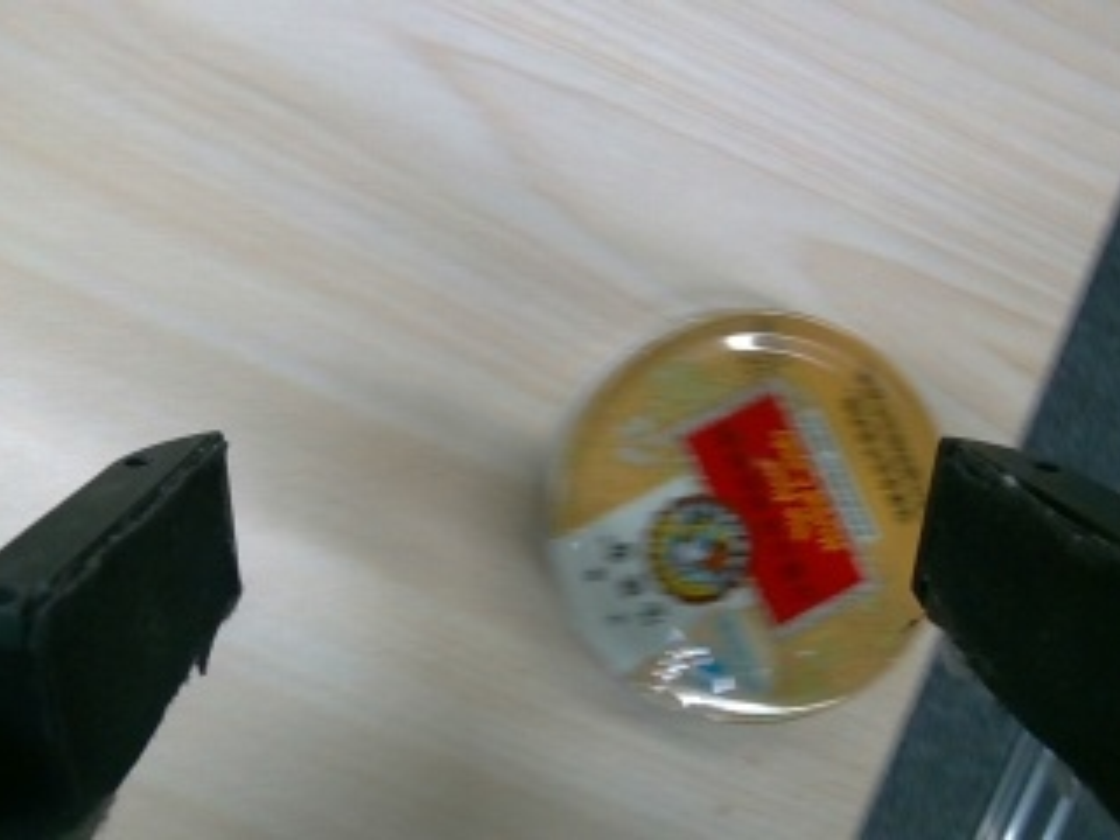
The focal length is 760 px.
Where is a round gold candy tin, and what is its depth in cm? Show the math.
Location: (740, 477)
Endpoints: (719, 715), (757, 314)
Span in pixels = √((757 − 719)² + (715 − 314)²) = 403 px
Physical span ≈ 6.8 cm
Distance = focal length × physical span ÷ span in pixels = 760 × 6.8 ÷ 403 = 12.8 cm
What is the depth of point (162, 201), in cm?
14.4
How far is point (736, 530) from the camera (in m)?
0.128
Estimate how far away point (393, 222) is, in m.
0.147
